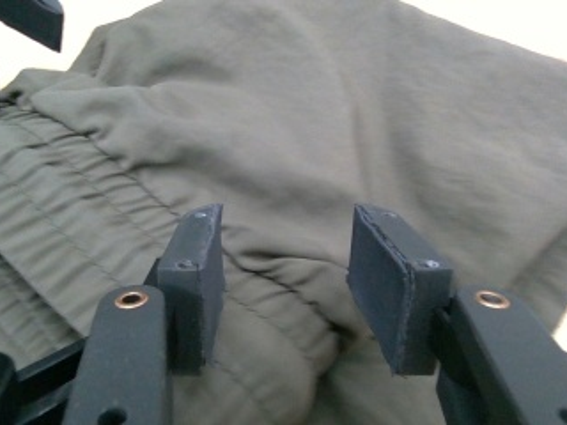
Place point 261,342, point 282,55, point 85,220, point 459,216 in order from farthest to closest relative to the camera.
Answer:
point 282,55
point 459,216
point 85,220
point 261,342

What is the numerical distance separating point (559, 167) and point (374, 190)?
77mm

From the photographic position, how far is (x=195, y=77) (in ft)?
0.682

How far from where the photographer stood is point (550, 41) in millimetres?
229

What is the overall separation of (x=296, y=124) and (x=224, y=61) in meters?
0.061

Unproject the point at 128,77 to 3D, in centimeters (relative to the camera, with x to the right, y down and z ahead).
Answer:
(-8.9, -7.8, 21.4)

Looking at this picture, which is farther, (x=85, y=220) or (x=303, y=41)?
(x=303, y=41)

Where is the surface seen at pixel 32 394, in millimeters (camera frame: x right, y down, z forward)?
(-40, 29, 58)

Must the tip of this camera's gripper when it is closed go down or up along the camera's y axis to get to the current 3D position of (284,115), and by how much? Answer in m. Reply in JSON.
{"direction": "up", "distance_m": 0.055}

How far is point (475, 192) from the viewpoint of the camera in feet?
0.547

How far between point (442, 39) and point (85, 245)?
206mm

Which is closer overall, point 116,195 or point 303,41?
point 116,195

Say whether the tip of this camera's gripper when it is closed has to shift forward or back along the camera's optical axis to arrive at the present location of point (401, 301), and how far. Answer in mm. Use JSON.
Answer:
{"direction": "back", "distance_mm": 37}

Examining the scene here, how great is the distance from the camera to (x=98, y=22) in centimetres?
31.9

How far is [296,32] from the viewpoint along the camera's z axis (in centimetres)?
21.9

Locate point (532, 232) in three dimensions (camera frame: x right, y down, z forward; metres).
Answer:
(0.093, 0.008, 0.150)

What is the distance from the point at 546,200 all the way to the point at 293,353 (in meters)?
0.122

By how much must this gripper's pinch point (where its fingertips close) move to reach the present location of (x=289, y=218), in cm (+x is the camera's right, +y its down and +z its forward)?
(0.2, -0.4, 5.0)

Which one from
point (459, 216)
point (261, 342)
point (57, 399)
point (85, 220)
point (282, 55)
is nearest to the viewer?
point (57, 399)

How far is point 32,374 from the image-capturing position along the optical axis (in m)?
0.058

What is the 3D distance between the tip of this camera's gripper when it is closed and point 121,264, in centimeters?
5.4

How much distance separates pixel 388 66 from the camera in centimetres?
21.3

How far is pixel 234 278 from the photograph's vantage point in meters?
0.127

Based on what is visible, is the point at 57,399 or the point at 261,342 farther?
the point at 261,342

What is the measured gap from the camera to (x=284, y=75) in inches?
8.12

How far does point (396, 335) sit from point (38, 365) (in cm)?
6.5

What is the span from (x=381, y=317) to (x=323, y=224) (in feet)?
0.272
